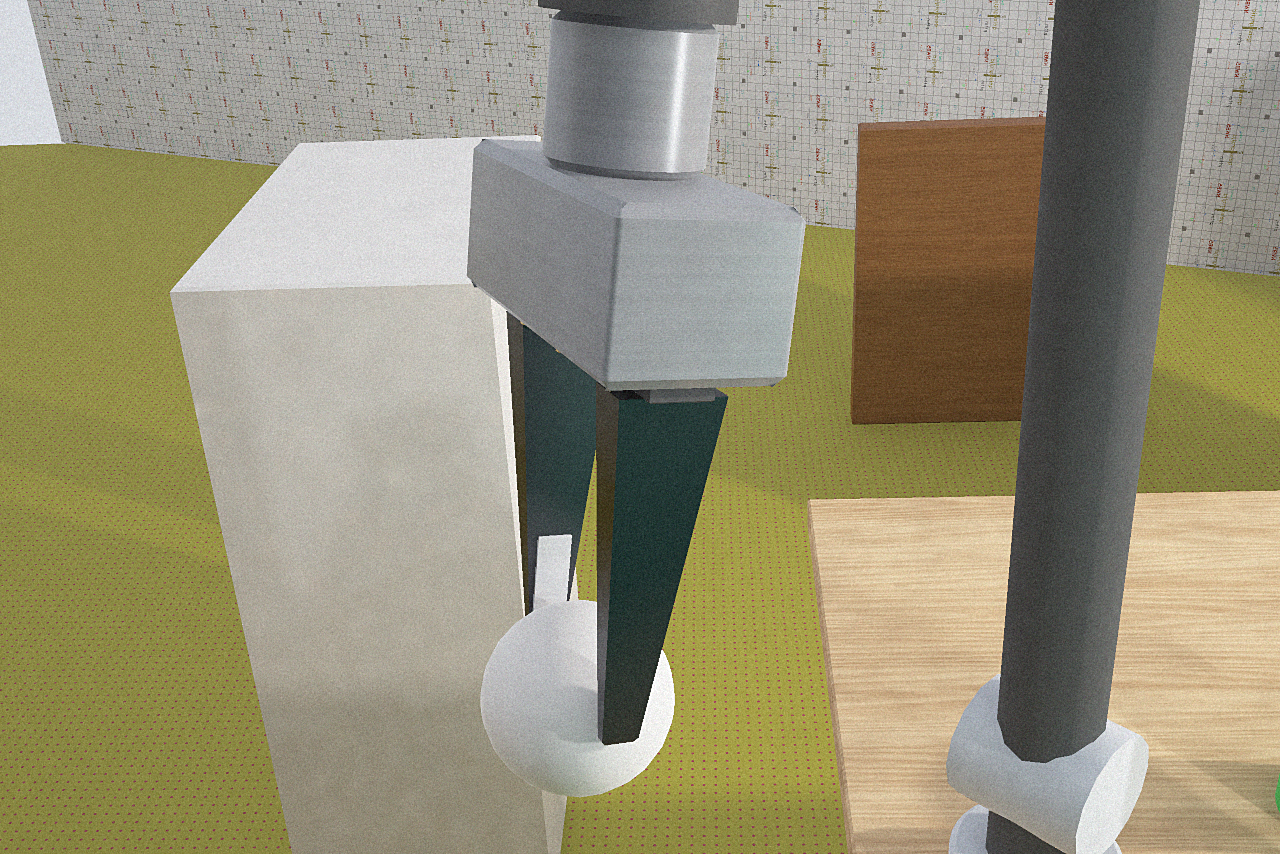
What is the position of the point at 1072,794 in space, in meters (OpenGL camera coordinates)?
(0.232, -0.197, -0.753)

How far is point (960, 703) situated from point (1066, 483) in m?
0.368

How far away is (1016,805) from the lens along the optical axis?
2.551ft

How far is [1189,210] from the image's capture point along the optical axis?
3.596 metres

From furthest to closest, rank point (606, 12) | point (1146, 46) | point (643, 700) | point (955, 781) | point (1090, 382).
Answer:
point (955, 781) > point (1090, 382) > point (1146, 46) > point (643, 700) > point (606, 12)

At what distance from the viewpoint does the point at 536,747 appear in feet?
1.496

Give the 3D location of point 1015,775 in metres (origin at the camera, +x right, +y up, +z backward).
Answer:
(0.207, -0.192, -0.774)

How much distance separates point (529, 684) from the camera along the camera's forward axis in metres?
0.457

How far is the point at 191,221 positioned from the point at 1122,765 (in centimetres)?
403.3

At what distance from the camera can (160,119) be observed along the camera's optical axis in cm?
496.5

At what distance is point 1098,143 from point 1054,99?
1.15 inches

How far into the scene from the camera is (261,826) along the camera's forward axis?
6.535 ft

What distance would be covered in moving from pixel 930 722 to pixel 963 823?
14.0 cm

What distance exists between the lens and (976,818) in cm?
85.9

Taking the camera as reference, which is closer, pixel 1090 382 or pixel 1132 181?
pixel 1132 181

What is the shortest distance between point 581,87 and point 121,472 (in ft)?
9.048

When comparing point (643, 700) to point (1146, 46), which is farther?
point (1146, 46)

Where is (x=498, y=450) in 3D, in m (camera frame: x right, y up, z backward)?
(-0.152, -0.025, -1.512)

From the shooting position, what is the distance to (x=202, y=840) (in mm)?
1973

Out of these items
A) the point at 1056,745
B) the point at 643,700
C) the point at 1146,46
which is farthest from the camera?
the point at 1056,745

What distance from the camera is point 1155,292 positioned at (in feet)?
2.102

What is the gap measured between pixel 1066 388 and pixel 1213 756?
0.418m
